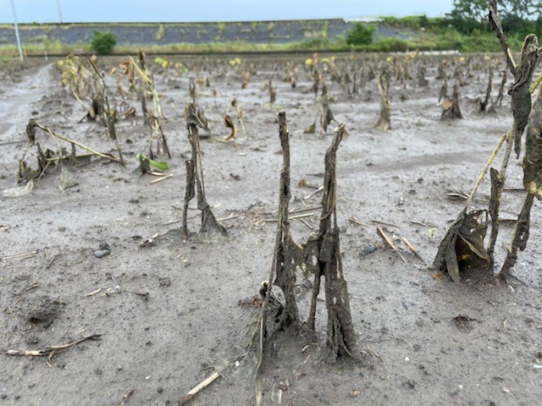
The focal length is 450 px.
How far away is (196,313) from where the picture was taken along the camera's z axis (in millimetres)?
2980

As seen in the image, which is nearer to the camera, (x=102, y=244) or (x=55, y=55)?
(x=102, y=244)

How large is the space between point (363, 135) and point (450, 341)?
17.5 feet

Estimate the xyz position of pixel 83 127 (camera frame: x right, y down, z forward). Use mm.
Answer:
(-3514, -1420, 8414)

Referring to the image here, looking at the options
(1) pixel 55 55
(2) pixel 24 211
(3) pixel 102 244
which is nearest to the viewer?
(3) pixel 102 244

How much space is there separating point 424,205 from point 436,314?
1.94 m

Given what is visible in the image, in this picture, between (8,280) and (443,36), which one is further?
(443,36)

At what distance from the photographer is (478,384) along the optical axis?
7.52 ft

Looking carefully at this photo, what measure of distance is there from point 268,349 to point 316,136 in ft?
17.6

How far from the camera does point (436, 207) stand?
4.54 meters

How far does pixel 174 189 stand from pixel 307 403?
3401mm

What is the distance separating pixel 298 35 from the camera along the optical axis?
43.8 metres

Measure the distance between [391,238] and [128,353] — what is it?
7.69 feet

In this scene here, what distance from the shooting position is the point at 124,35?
45.9 meters

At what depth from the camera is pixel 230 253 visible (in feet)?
12.2

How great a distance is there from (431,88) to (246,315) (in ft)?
38.7

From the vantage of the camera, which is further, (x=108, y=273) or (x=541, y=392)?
(x=108, y=273)

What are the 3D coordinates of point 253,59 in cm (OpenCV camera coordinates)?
(-109, -900, 2817)

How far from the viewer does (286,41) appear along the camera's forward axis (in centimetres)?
4319

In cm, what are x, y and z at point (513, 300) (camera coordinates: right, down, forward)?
(159, 64, 294)

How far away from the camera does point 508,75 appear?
606 inches

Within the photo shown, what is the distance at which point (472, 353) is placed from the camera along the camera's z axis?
2.50m

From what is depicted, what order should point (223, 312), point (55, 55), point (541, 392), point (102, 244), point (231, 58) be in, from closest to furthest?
point (541, 392) → point (223, 312) → point (102, 244) → point (231, 58) → point (55, 55)
